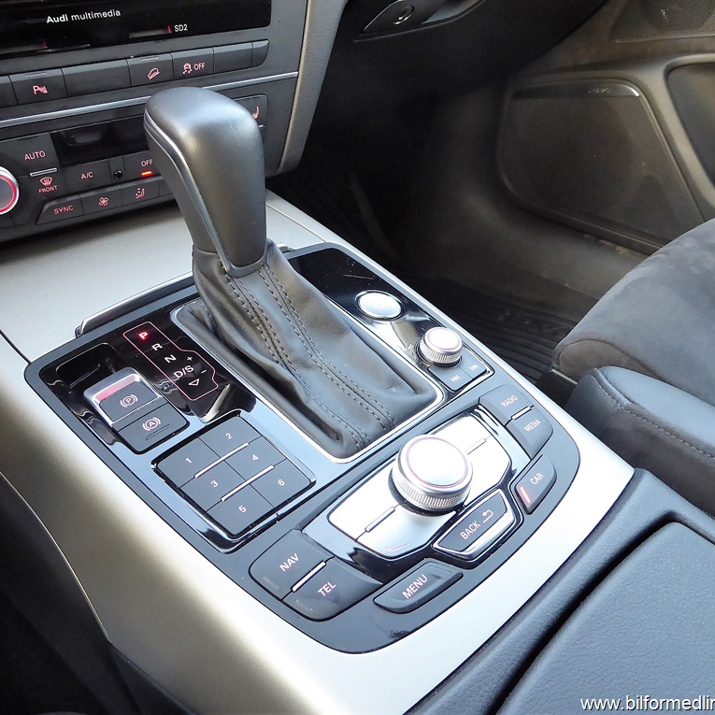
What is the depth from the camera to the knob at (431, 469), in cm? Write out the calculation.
Opposite edges: (391, 472), (472, 472)
Real size across the view ≈ 4.0 cm
Size in the image = 472 − 391 = 81 px
Focal length ≈ 690 px
Depth = focal length × real size / size in the image = 690 × 4.0 / 81 = 34.1 cm
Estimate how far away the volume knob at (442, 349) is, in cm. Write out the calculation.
Opposite edges: (417, 347), (462, 347)
Real size across the view ≈ 2.8 cm
Size in the image = 462 − 417 = 45 px
Depth = focal length × real size / size in the image = 690 × 2.8 / 45 = 42.9 cm
